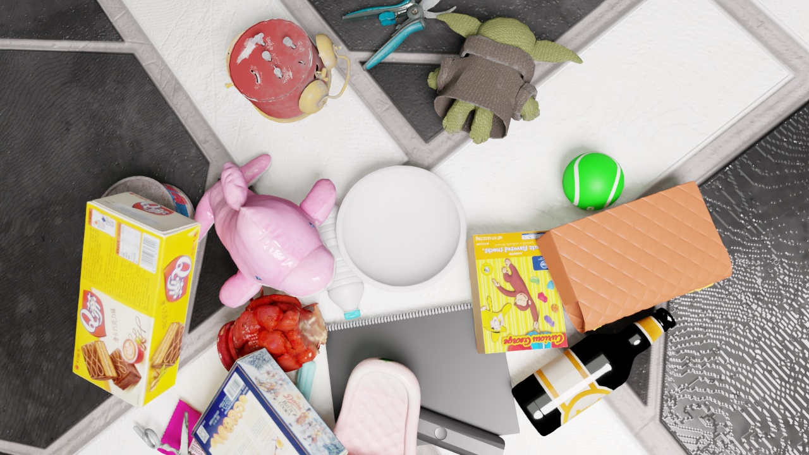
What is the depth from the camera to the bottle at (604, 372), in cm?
60.9
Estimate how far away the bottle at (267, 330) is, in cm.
67.5
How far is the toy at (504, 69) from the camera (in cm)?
68.0
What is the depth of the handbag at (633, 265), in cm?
61.2
